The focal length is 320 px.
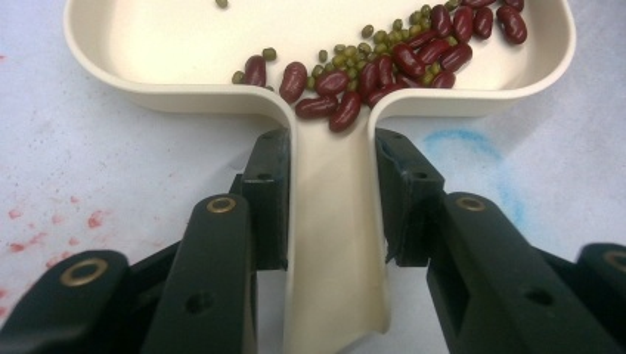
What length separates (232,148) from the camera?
118mm

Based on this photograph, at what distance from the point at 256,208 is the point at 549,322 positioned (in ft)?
0.16

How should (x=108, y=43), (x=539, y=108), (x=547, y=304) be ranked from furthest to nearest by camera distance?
1. (x=539, y=108)
2. (x=108, y=43)
3. (x=547, y=304)

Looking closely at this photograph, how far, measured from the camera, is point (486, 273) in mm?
46

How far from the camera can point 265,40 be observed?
0.12 meters

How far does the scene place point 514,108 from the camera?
0.13 metres

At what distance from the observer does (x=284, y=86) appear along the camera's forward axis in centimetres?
10.6

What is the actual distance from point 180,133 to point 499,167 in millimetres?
121

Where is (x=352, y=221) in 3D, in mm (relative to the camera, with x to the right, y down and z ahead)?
(12, 13, 96)

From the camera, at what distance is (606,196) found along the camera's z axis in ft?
0.40

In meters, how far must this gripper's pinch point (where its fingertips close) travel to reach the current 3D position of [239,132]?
0.04

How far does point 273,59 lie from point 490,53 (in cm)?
8.2

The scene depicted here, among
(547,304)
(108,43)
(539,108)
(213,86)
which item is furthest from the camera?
(539,108)

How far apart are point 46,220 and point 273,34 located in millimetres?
102

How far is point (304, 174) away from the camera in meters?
0.10

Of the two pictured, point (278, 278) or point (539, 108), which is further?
point (539, 108)

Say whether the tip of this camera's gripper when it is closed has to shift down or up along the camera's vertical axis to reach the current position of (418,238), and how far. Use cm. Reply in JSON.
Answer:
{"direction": "down", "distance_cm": 1.8}

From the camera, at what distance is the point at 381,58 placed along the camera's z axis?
0.358 ft

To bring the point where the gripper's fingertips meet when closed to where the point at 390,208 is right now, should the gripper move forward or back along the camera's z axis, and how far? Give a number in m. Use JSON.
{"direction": "back", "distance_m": 0.032}

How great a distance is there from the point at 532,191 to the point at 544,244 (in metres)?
0.02

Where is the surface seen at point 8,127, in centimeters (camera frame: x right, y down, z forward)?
(-11.0, -1.8, 11.5)

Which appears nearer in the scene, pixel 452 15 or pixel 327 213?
pixel 327 213

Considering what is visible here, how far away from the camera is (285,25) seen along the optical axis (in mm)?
120

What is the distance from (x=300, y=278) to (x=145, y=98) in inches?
2.68

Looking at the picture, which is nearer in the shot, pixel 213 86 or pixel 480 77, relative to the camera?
pixel 213 86

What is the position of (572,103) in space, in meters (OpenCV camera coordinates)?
(0.106, -0.030, 0.130)

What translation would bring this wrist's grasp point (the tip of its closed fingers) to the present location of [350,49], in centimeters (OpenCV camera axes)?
(0.8, -4.0, 0.4)
